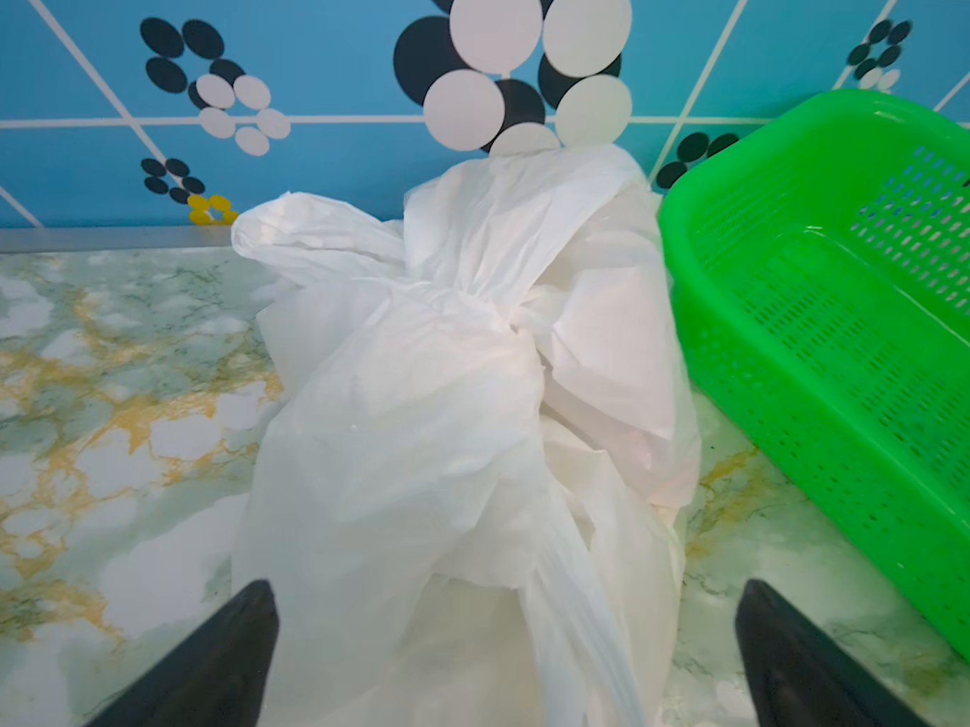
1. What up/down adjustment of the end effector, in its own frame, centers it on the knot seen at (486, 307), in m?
Nudge it 0.024 meters up.
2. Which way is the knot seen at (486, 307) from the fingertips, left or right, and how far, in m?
Just about 0.004 meters left.
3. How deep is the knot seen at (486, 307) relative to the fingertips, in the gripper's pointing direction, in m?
Around 0.086 meters to go.
